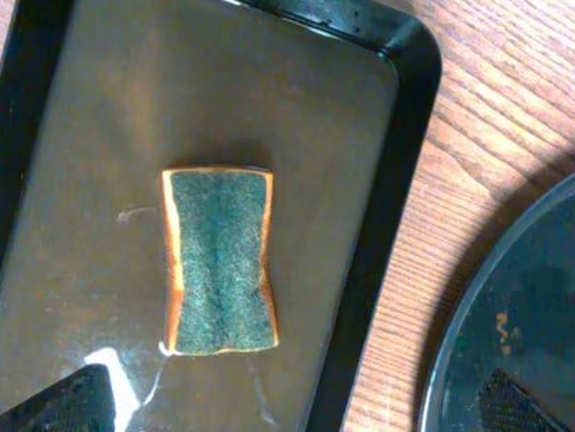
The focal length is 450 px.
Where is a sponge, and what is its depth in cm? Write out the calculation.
Pixel: (219, 262)
Edge pixels: (219, 168), (219, 353)
Apparent size = 353 − 168 = 185 px
Physical size ≈ 9.3 cm
Depth = focal length × physical size / apparent size = 450 × 9.3 / 185 = 22.6 cm
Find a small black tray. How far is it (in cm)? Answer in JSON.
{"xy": [90, 146], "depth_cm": 22.5}
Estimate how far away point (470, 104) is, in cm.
26.7
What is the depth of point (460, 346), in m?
0.266
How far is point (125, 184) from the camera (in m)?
0.229
